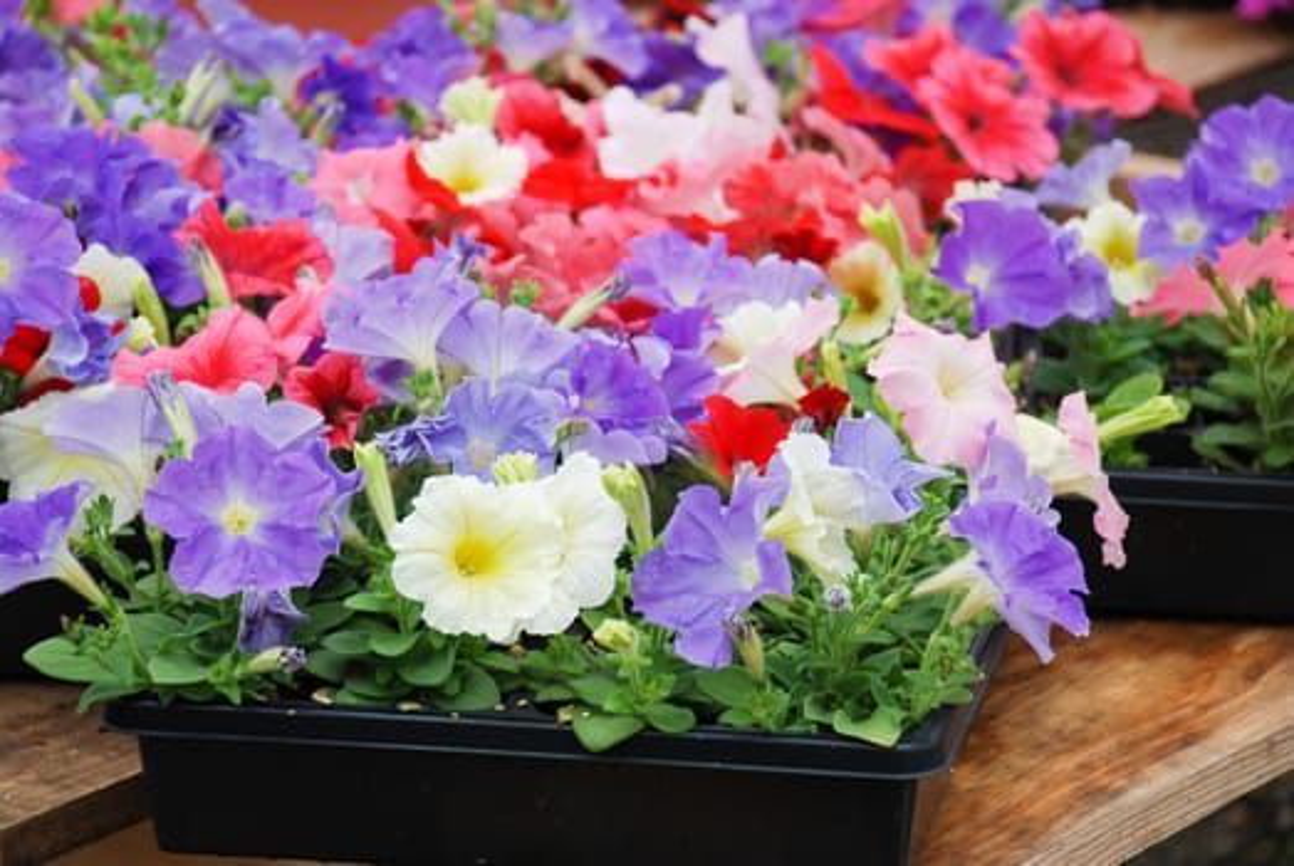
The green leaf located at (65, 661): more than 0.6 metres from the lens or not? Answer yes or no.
yes

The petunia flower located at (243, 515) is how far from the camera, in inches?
About 45.9 inches.

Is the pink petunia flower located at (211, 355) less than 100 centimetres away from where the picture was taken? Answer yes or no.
no

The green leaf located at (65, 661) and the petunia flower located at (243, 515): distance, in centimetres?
The distance is about 8.7 centimetres.

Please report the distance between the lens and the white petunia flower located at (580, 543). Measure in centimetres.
Somewhere near 117.7 centimetres.

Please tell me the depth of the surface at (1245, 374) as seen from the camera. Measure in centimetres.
It's roughly 141.7 centimetres from the lens.

